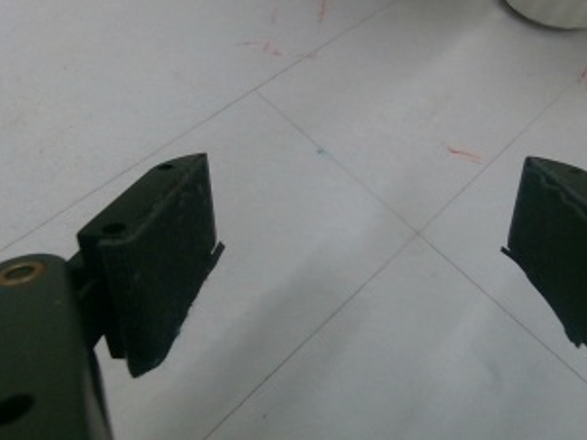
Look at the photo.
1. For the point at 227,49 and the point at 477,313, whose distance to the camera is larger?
the point at 227,49
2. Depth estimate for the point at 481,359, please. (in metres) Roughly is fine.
0.13 meters
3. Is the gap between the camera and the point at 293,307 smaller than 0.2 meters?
yes
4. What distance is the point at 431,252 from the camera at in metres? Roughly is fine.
0.14 meters
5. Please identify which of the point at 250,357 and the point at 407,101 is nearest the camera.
the point at 250,357
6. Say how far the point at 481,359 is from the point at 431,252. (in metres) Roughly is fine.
0.04 meters
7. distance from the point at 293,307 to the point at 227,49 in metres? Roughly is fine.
0.12 meters
